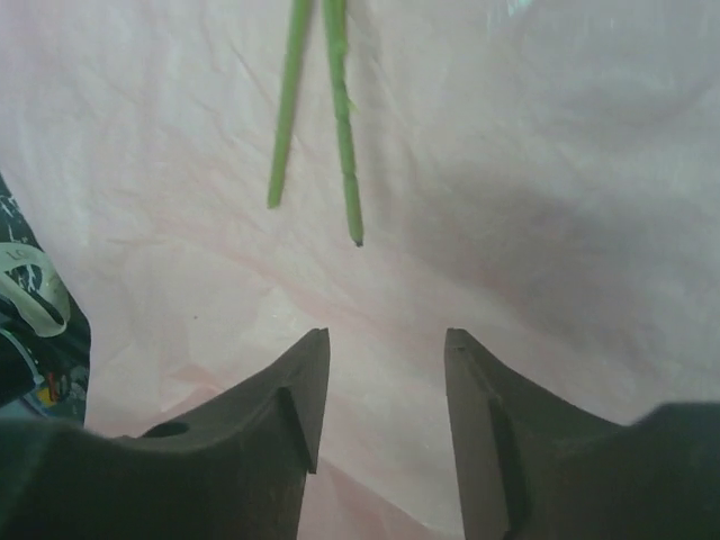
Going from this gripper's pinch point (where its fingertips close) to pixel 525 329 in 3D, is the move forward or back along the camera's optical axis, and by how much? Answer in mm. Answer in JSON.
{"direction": "forward", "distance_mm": 25}

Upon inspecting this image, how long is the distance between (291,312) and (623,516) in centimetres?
21.2

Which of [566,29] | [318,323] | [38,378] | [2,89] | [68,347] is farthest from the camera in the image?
[38,378]

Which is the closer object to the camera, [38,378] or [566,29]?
[566,29]

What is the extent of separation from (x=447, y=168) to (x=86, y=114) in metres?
0.209

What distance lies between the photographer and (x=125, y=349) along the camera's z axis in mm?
360

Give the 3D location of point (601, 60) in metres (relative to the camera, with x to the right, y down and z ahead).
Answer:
(0.066, -0.057, 0.128)

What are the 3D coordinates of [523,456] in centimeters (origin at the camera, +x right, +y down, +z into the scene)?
(2.0, 2.3, 5.8)

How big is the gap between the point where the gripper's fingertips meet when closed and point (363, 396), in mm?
101

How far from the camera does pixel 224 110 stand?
215mm

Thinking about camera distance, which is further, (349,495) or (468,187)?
(349,495)

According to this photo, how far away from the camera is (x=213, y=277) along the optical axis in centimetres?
26.8

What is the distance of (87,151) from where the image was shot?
283mm

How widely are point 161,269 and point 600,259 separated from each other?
0.238 meters

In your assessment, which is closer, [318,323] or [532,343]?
[532,343]

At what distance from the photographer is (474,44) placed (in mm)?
146

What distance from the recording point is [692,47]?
0.116m

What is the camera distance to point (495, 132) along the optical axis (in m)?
0.151

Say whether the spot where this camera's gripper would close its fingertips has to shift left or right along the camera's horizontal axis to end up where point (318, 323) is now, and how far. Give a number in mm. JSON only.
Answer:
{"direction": "left", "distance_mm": 28}

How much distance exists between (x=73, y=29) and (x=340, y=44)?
0.156m

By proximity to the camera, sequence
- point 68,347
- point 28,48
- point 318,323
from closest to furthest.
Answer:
point 318,323 < point 28,48 < point 68,347

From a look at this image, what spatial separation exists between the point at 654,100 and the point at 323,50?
110mm

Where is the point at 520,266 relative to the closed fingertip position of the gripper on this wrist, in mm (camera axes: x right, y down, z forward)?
(47, -22, 16)

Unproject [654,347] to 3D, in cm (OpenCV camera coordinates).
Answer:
(9.5, 2.5, 15.0)

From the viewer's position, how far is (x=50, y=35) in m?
0.258

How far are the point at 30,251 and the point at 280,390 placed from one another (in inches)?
14.22

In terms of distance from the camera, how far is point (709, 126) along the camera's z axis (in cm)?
12.0
